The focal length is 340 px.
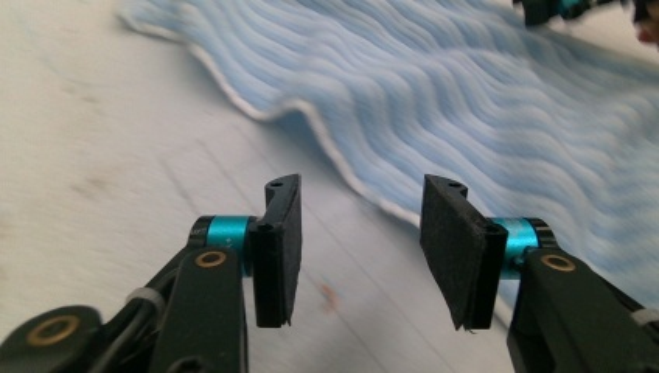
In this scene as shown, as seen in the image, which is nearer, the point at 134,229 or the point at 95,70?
the point at 134,229

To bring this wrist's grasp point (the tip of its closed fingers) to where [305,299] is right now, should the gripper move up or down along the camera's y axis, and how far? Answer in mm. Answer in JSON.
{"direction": "down", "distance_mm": 35}

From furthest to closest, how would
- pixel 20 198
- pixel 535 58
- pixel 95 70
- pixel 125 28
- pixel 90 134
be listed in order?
1. pixel 535 58
2. pixel 125 28
3. pixel 95 70
4. pixel 90 134
5. pixel 20 198

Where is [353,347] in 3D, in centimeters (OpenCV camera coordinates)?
(0.8, 5.7, 11.9)

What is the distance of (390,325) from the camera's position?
0.126 metres

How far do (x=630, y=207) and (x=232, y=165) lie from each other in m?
0.217

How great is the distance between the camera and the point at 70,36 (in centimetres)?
19.5

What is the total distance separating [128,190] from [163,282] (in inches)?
3.58

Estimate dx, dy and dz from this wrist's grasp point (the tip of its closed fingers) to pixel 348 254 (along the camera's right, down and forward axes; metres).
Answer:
(-0.002, 0.021, 0.027)

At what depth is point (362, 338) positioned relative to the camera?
0.400ft

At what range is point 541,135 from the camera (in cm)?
21.3

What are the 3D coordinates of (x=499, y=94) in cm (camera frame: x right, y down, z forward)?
(11.7, -6.4, 23.2)

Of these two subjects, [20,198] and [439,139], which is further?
[439,139]

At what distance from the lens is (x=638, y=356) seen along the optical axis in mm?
46

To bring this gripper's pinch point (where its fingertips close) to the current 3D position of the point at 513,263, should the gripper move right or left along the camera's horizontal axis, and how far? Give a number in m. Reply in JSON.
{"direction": "right", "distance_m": 0.032}

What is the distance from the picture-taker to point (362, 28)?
253 millimetres

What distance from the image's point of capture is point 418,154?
18.4 centimetres

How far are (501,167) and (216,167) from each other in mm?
152

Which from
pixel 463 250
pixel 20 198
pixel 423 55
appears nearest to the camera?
pixel 463 250

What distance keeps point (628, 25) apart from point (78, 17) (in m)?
0.492

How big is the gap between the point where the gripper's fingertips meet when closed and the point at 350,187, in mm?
49

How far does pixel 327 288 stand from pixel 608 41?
0.370 metres

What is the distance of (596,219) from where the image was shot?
0.581ft

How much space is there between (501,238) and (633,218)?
171mm

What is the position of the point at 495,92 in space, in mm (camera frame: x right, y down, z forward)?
(114, -65, 233)

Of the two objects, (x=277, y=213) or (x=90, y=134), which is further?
(x=90, y=134)

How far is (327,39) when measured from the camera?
237 millimetres
